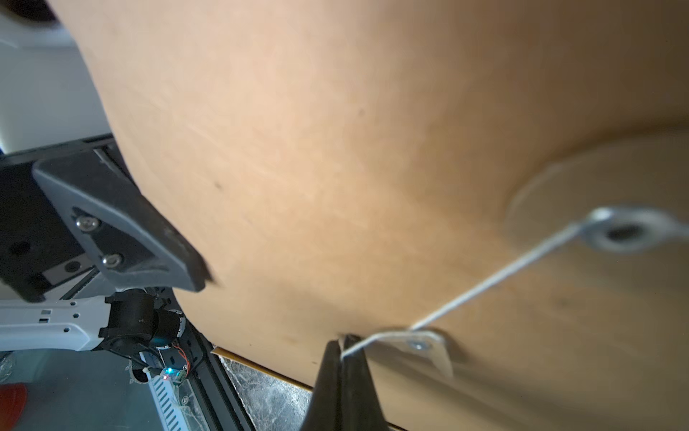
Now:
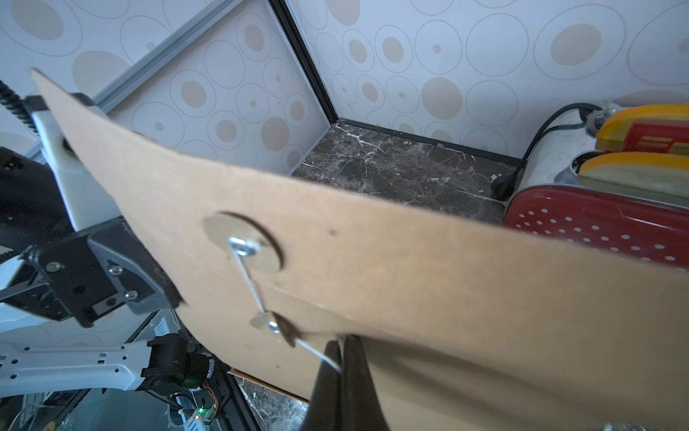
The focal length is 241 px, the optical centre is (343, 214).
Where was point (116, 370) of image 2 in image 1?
[66, 329]
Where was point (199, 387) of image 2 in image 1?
[168, 346]
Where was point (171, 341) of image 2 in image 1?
[136, 297]
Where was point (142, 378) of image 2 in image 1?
[100, 339]
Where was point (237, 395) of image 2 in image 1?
[211, 358]
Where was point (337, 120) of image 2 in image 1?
hidden
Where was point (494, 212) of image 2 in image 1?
hidden
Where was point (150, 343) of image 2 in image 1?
[108, 299]
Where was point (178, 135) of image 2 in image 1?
hidden
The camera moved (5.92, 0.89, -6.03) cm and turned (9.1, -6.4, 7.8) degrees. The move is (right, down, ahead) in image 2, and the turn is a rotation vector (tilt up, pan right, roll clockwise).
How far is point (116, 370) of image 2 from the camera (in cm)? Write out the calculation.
Match in image 1: (66, 329)
Lens distortion: small, but non-square pixels can throw off triangulation
Estimated depth ≈ 40.4 cm
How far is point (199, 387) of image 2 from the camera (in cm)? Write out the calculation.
Match in image 1: (168, 346)
Lens distortion: small, but non-square pixels can throw off triangulation
Estimated depth ≈ 52.2 cm
